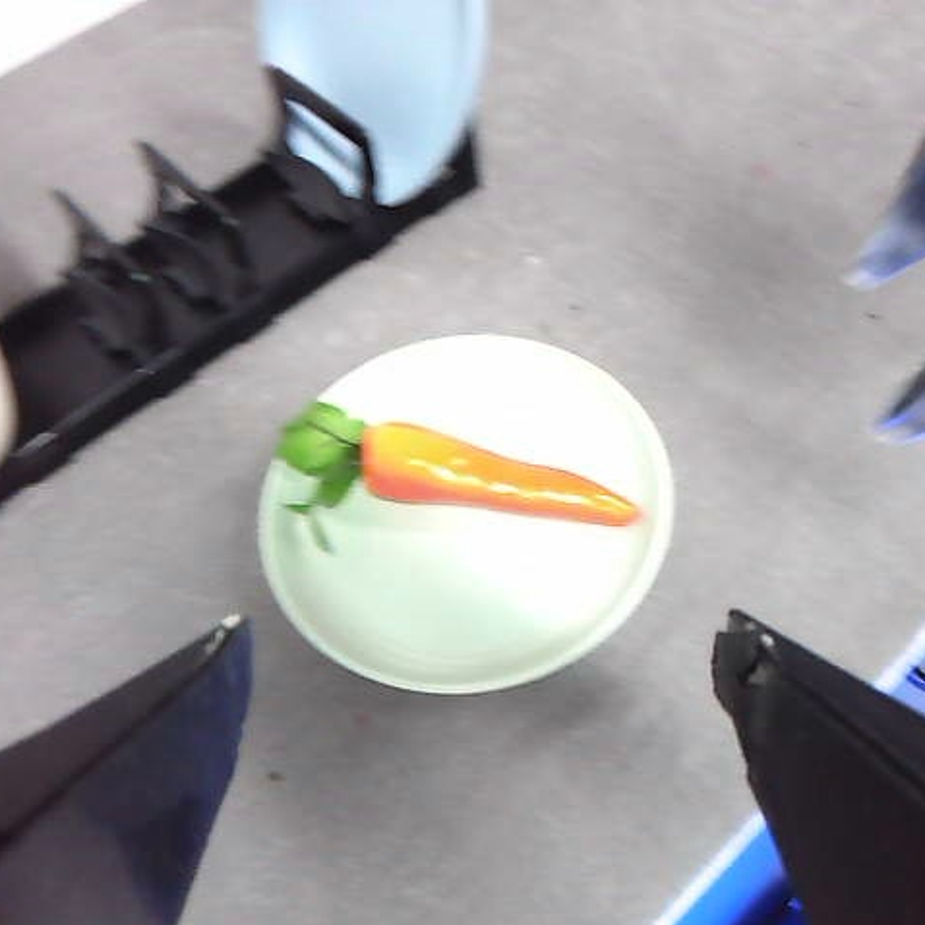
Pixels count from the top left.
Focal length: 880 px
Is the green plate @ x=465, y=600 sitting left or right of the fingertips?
Left

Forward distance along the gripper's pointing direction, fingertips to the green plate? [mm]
Roughly 264 mm

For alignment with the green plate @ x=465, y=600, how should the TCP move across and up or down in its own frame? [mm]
10 mm left, then 141 mm down

